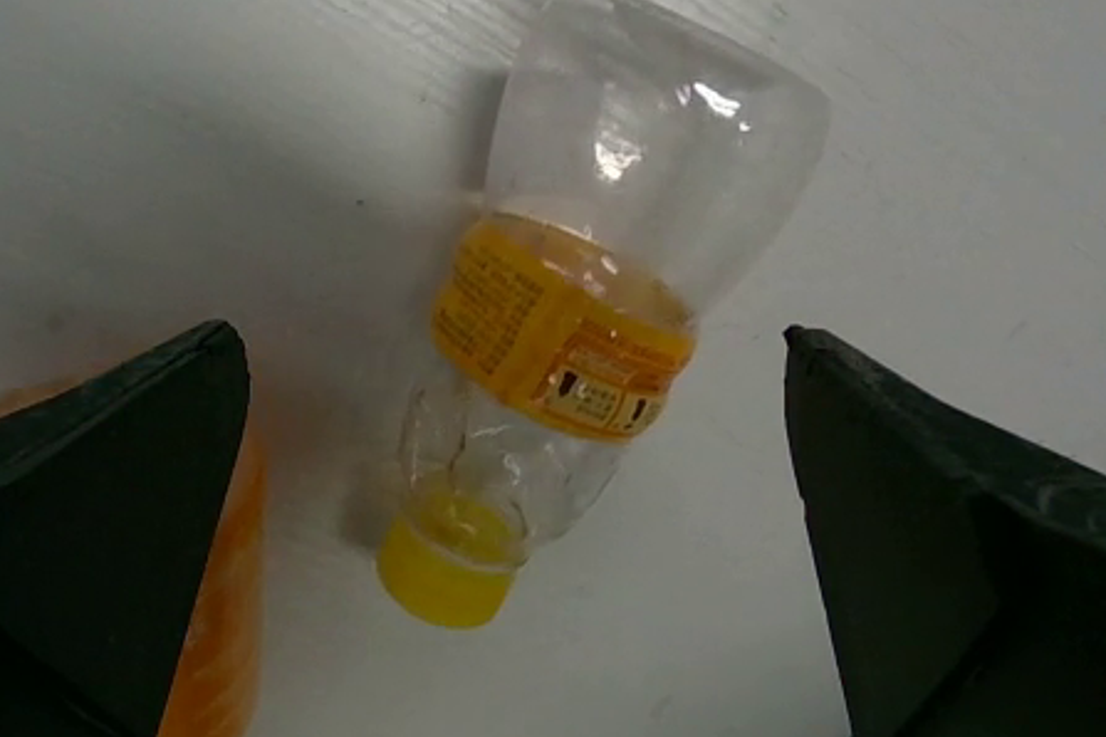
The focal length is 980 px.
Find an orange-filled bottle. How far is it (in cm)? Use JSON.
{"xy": [209, 711], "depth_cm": 19.3}
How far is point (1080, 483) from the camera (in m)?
0.09
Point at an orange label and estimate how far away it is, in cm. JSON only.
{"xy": [590, 367], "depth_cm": 19.4}
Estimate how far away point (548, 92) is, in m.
0.23
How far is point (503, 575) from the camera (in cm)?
22.2
